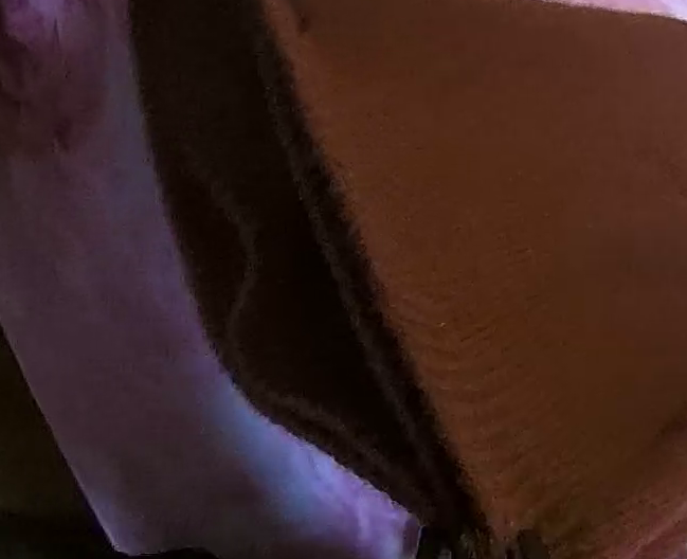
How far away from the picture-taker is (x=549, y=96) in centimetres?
35.9

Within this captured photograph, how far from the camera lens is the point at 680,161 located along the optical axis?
383 mm

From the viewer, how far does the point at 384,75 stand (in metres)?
0.318

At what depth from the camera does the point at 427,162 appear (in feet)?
0.991
